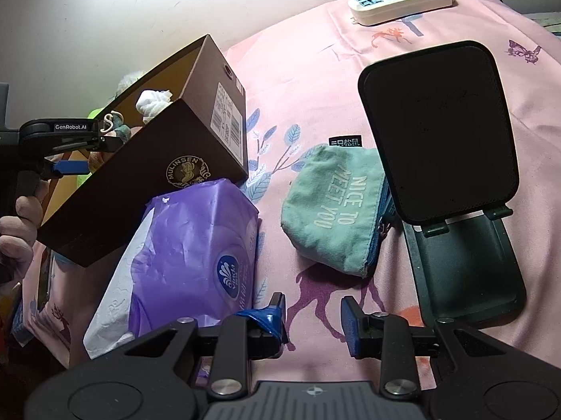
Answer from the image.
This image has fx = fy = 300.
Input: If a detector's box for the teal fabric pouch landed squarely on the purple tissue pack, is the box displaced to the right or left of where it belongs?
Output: left
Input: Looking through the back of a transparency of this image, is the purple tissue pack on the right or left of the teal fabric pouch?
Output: right
